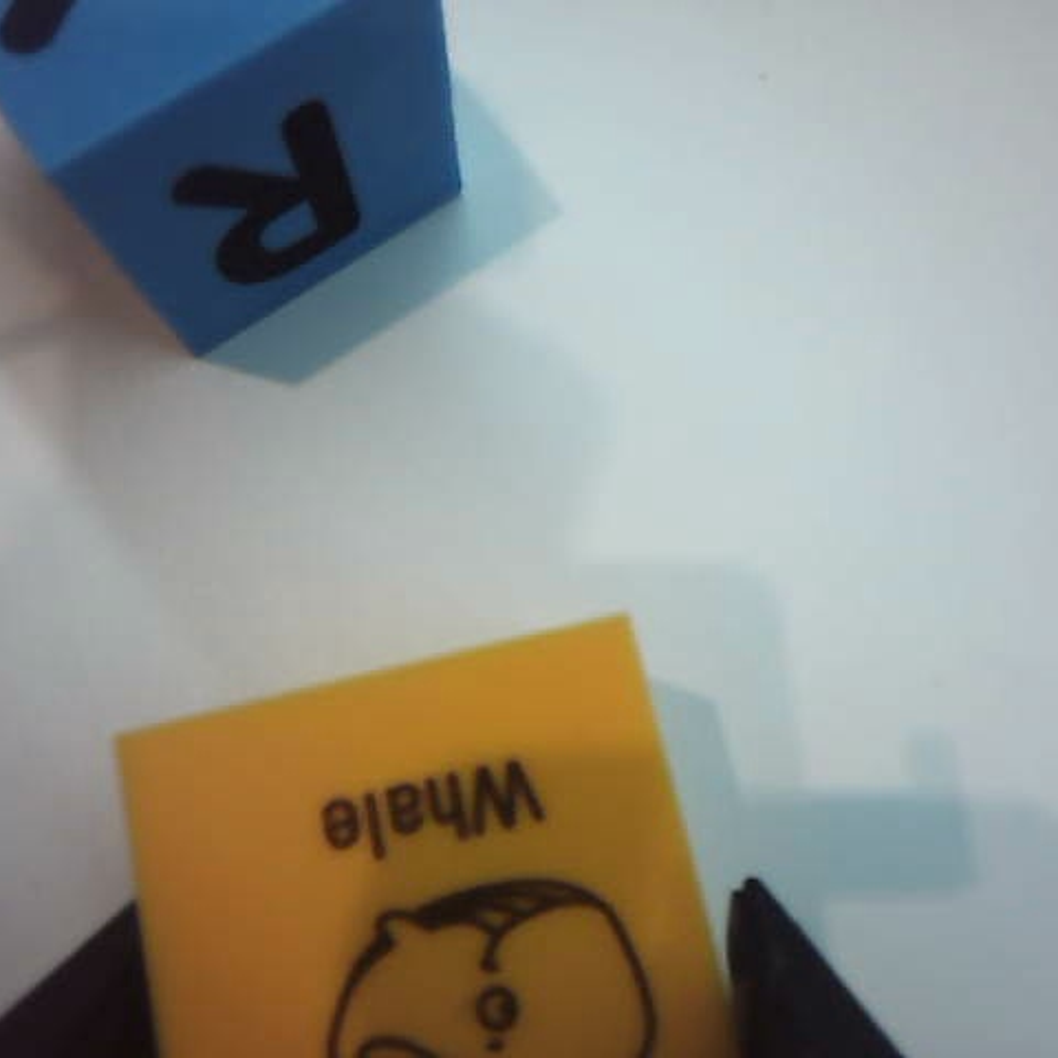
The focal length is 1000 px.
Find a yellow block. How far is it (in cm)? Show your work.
Position in the image: (422, 860)
Edge pixels: (149, 956), (684, 834)
Span in pixels = sqrt((684 - 149)^2 + (956 - 834)^2) = 549 px
True span: about 5.0 cm
Depth = focal length * true span / span in pixels = 1000 * 5.0 / 549 = 9.1 cm
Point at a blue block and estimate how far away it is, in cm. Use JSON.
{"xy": [241, 144], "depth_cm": 12.4}
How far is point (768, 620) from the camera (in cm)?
14.8
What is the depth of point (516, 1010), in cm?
9.1
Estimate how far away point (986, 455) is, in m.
0.154
